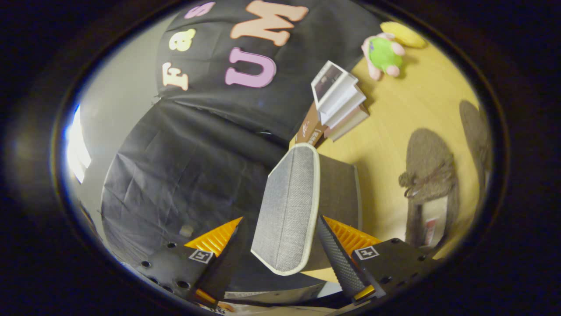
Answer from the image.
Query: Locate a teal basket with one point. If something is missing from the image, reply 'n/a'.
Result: n/a
Query: depth from camera for the grey fabric storage box
If something is missing from the image, reply 'n/a'.
Result: approximately 0.263 m
